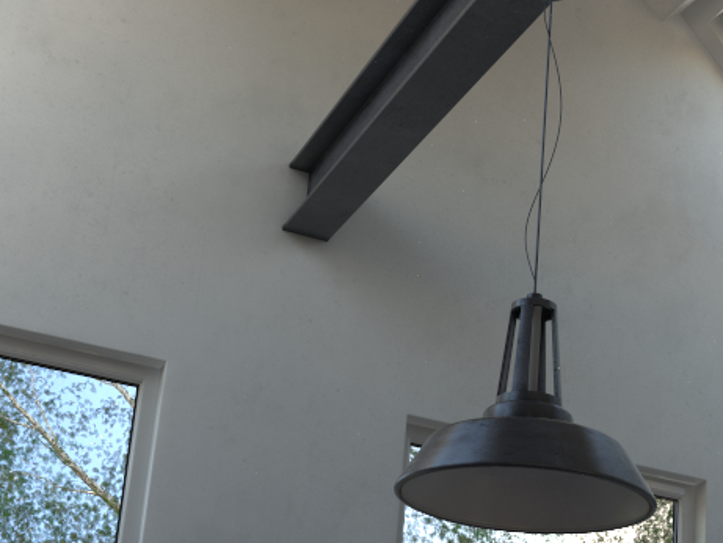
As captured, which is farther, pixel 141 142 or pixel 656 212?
pixel 656 212

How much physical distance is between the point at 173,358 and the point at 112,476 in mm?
351

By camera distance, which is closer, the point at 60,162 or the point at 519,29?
the point at 519,29

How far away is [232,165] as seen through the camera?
3885mm

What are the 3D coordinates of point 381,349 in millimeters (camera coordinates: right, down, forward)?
(57, 219, 3856)

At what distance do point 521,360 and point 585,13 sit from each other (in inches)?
98.0

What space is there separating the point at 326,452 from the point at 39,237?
0.94m

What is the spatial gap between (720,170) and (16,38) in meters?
2.24

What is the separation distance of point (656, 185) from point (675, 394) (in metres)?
0.68

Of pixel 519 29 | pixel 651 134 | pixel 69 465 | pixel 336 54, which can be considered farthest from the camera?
pixel 651 134

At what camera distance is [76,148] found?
147 inches

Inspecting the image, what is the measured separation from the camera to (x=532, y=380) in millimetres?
2330

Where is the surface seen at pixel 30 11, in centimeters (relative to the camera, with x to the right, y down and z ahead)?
(-89, -70, 382)

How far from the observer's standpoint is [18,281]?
11.6 feet

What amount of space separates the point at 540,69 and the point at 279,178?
3.25ft

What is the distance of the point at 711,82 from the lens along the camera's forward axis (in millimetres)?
4663

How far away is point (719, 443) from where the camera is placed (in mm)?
4179

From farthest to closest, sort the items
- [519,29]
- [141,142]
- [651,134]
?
[651,134] > [141,142] > [519,29]

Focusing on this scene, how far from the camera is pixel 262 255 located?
3.82 metres

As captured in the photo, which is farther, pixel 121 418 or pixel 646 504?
pixel 121 418

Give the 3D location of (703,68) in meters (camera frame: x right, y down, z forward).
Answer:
(1.12, -0.65, 4.67)

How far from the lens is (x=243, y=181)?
3881 mm

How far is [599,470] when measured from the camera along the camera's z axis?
6.84 ft
